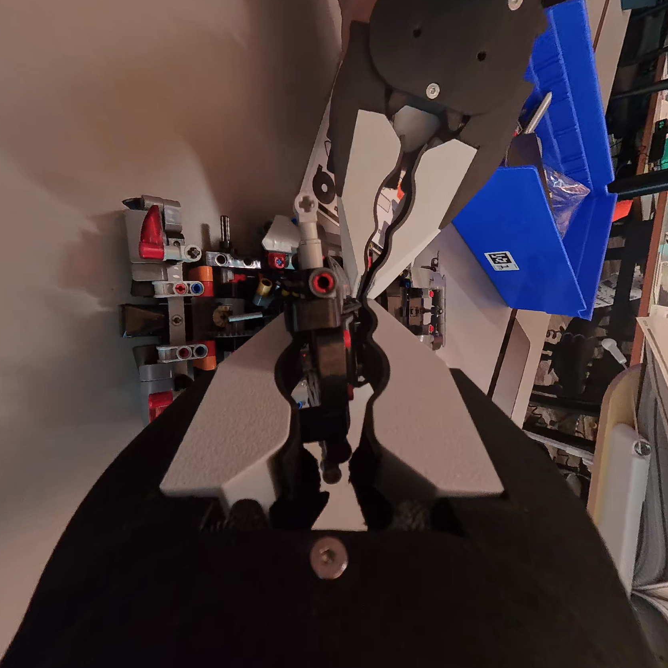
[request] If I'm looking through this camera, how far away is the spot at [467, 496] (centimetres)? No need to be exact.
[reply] 6cm.
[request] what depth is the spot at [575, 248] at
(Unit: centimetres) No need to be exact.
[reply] Looks like 48cm.
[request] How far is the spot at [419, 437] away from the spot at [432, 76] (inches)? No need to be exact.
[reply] It comes to 6in.
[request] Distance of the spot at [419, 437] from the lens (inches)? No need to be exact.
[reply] Roughly 3in.
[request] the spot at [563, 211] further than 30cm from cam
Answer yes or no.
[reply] yes
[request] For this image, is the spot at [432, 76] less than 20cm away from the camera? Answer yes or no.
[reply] yes
